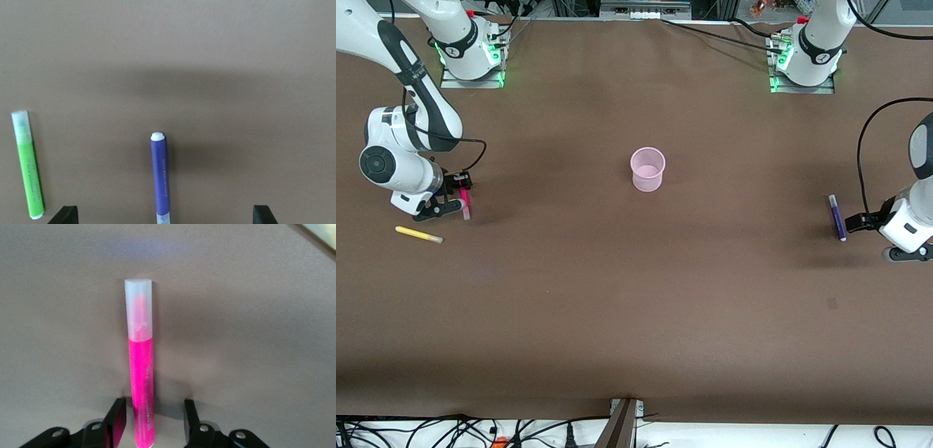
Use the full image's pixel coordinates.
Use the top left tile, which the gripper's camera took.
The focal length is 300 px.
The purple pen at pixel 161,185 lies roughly 17 cm from the fingertips.
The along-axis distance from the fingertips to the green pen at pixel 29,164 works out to 17 cm.
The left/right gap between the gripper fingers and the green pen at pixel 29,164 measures 17 cm to the left.
